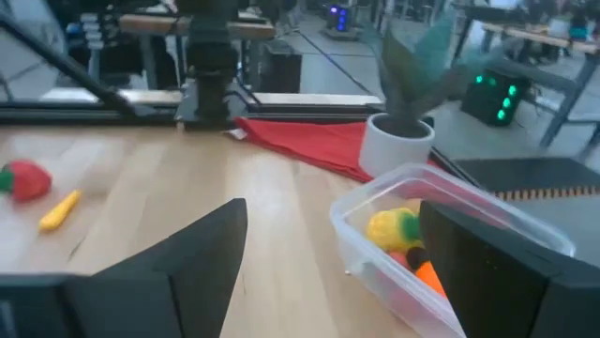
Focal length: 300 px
Q1. What's the distance to the surface at (x=357, y=291) from the camera position? Round it.
A1. 29 cm.

Q2. From the camera's point of view, is the surface at (x=553, y=94) more than 500 cm away? Write 1 for yes and 0 for no.
A2. 0

Q3. How much distance lies between the surface at (x=357, y=291) and the surface at (x=212, y=215), point to point? Round it.
A3. 24 cm.

Q4. Distance from the surface at (x=316, y=220) to the surface at (x=553, y=199)? Round it.
A4. 224 cm.

